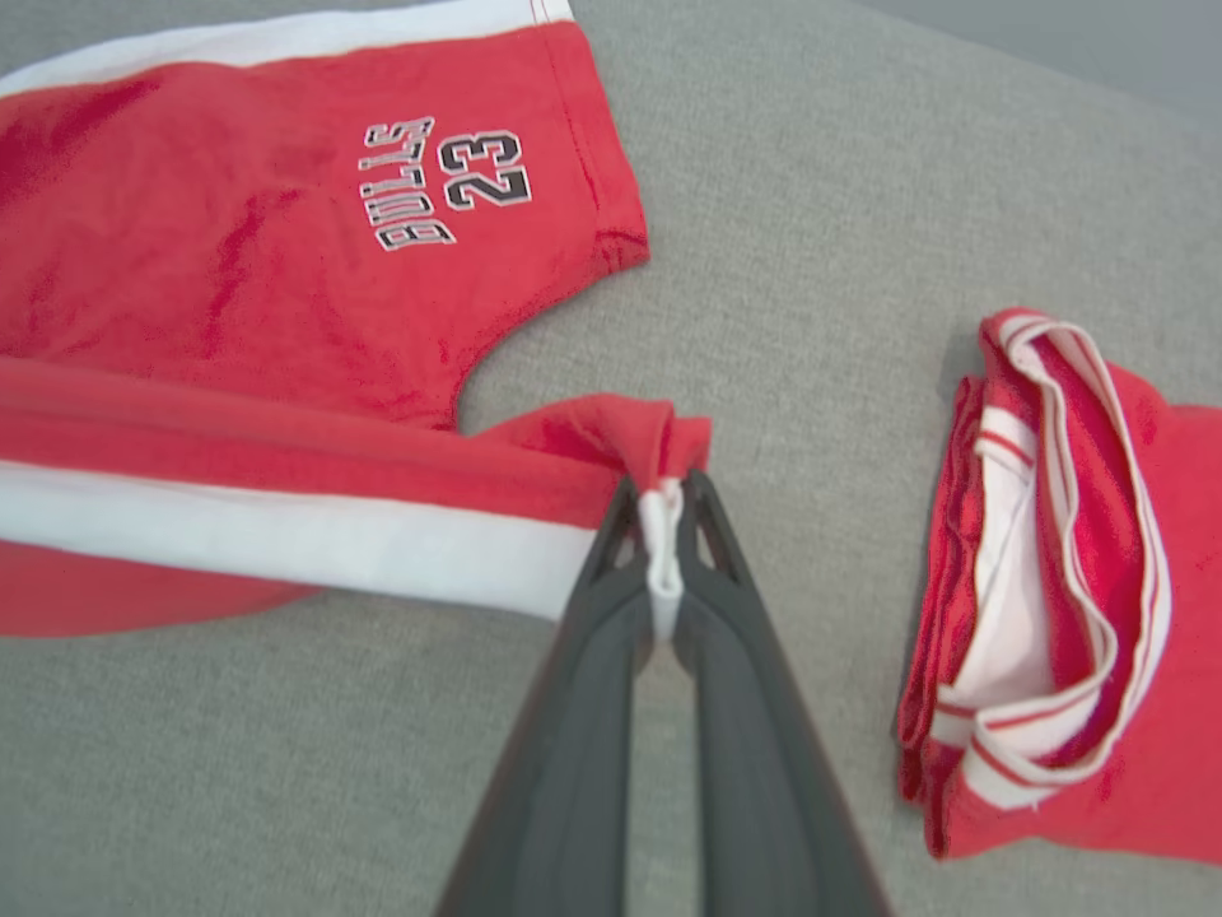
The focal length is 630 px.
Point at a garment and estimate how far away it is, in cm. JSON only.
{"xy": [1174, 702], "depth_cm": 19.5}
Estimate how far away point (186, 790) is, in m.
0.190
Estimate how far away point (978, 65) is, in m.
0.300
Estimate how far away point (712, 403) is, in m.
0.226
